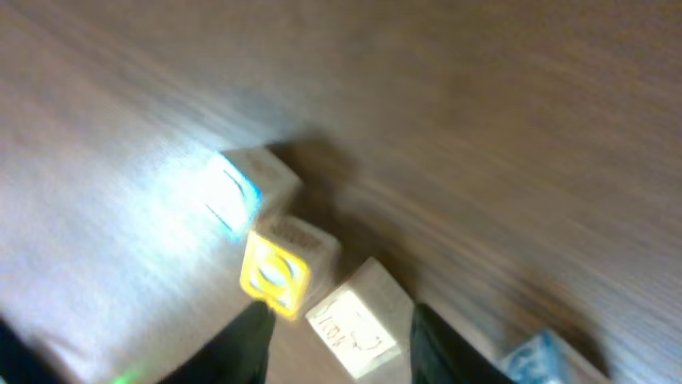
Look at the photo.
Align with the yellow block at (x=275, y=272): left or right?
The yellow block at (x=275, y=272)? left.
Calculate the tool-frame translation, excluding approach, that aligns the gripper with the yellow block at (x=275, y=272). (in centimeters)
Shift 2.6 centimeters left and 2.1 centimeters down.
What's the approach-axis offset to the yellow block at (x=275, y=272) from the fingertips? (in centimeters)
The yellow block at (x=275, y=272): 4.6 centimeters.
